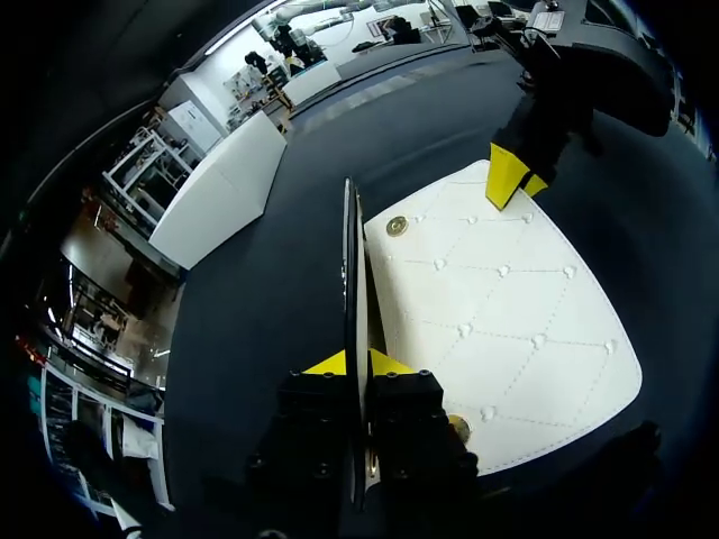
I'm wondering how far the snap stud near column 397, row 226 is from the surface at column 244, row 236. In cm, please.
35.9 cm or so.
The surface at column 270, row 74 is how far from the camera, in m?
The camera is 3.198 m from the surface at column 270, row 74.
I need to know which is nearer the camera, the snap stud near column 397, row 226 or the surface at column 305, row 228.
The snap stud near column 397, row 226 is the nearer one.
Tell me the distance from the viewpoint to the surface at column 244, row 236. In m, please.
It's roughly 0.437 m from the lens.
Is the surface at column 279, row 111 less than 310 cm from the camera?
Nope.
